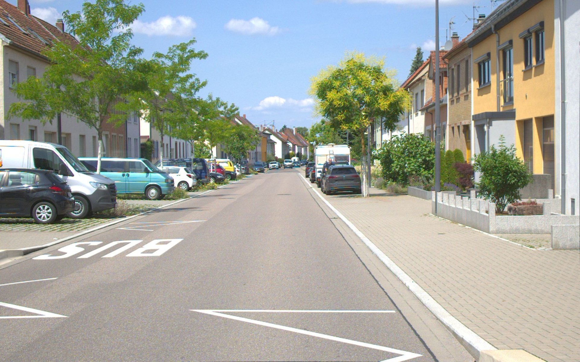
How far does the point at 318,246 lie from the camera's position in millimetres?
19330

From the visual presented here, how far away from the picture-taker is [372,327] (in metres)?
9.82

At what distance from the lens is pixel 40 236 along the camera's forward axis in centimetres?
2286

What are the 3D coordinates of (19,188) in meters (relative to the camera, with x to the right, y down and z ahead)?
(-7.04, 0.30, 27.10)

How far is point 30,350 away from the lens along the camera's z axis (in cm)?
866

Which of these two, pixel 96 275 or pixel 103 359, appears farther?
pixel 96 275

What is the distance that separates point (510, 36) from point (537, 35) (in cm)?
429

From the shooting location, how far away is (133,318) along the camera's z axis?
1036cm

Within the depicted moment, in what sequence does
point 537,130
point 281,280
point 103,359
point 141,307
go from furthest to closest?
point 537,130 → point 281,280 → point 141,307 → point 103,359

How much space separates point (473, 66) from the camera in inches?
1888

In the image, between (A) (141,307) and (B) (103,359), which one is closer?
(B) (103,359)

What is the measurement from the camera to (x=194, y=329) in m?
9.63

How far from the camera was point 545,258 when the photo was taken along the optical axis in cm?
1536

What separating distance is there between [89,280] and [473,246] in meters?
7.02

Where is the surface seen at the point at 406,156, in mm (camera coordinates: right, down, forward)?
(6179, -1097, 54093)

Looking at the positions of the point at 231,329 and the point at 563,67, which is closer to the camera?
the point at 231,329

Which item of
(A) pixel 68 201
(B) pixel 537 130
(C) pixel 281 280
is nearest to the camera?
(C) pixel 281 280

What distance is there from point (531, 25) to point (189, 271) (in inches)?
904

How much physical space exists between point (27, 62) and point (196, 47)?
7.88m

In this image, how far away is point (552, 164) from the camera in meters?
33.0

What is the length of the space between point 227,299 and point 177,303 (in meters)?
0.66

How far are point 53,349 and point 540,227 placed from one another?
13673 millimetres

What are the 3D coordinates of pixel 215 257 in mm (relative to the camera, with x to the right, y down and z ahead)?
(-1193, 1312, 16956)
